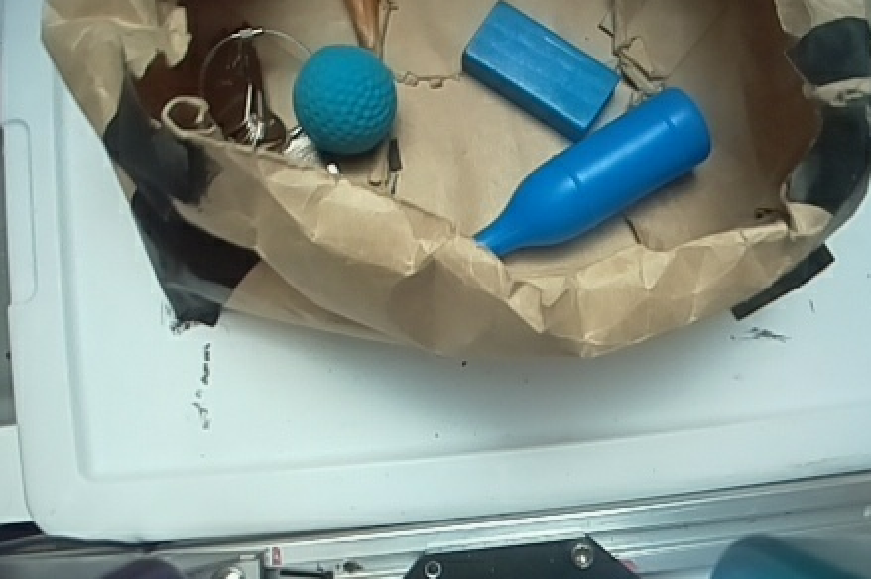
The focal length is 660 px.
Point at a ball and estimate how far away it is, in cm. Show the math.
Location: (344, 98)
Endpoints: (344, 46), (344, 157)
Apparent span = 157 - 46 = 111 px
Actual span ≈ 4.3 cm
Distance from the camera = focal length × actual span / apparent span = 660 × 4.3 / 111 = 25.6 cm
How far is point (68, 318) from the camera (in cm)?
29.6
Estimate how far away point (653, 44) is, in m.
0.27
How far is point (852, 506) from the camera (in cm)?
27.7
